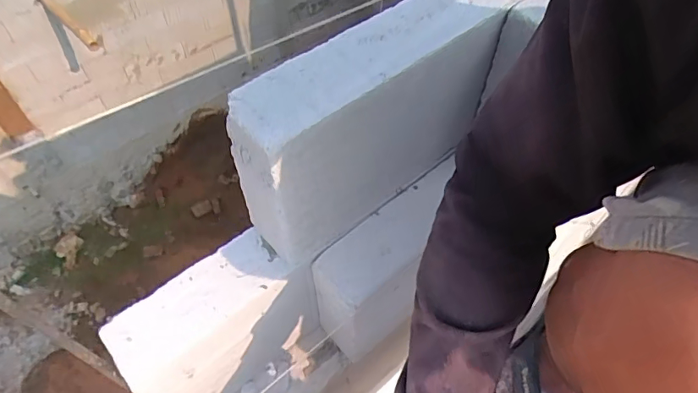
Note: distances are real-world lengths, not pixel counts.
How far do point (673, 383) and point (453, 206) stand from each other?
0.212m

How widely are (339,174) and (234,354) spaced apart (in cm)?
25.3

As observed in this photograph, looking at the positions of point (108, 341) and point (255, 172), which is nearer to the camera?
point (255, 172)

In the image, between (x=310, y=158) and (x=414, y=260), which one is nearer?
(x=310, y=158)

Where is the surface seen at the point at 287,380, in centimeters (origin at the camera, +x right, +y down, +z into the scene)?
(-8.1, 24.3, 64.7)

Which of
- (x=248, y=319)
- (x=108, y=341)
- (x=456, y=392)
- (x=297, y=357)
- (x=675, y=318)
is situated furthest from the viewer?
(x=297, y=357)

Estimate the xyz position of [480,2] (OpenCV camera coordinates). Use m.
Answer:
(0.130, -0.192, 0.468)

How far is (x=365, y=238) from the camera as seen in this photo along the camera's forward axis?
1.822 feet

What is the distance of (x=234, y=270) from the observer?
0.526 m

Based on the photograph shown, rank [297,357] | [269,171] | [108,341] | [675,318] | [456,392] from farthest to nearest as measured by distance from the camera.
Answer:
[297,357] > [108,341] > [269,171] > [456,392] > [675,318]

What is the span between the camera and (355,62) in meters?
0.420

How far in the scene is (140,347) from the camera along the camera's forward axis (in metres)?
0.481

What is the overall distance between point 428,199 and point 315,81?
244 millimetres

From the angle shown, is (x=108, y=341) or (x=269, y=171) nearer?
(x=269, y=171)

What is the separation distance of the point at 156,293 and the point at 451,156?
376 millimetres

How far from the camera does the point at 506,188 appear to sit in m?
0.319

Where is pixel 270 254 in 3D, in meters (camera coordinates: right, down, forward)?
(-0.086, 0.064, 0.535)

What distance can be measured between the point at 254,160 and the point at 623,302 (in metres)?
0.296

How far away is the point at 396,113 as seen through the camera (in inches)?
18.45

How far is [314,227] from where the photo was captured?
50.0 cm

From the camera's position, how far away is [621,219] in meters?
0.214

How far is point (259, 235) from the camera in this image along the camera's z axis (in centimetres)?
54.8

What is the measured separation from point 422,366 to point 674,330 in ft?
0.719
